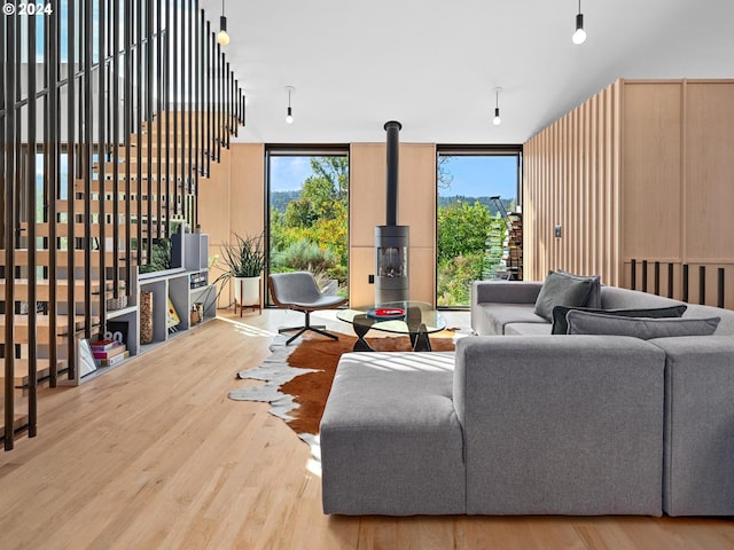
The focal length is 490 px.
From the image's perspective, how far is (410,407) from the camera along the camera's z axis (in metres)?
1.84

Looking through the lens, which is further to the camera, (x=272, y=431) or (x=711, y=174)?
(x=711, y=174)

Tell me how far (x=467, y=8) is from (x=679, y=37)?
1910 millimetres

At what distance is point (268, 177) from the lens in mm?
7520

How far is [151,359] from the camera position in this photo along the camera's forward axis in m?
4.15

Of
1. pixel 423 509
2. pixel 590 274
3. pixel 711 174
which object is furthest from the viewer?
pixel 590 274

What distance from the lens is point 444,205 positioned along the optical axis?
24.8 feet

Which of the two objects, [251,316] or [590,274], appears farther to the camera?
[251,316]

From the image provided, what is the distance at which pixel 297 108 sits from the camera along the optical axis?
6.20 m

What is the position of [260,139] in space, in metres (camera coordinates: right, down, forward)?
(-1.55, -1.98, 7.18)

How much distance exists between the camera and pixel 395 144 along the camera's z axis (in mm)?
6539

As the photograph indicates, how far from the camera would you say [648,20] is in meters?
4.25

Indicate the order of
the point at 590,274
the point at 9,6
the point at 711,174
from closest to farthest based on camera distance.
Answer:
the point at 9,6 < the point at 711,174 < the point at 590,274

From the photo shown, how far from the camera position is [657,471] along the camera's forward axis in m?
1.74

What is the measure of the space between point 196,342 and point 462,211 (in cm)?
446

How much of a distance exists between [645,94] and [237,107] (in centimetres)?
400

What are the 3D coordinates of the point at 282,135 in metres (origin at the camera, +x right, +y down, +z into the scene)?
(-1.20, -1.99, 7.02)

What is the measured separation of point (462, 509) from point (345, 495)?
0.42 m

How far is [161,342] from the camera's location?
4.77m

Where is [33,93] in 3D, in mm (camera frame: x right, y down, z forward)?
(-1619, -883, 2391)

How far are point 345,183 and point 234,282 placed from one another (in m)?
2.24

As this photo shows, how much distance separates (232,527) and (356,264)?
5.71m
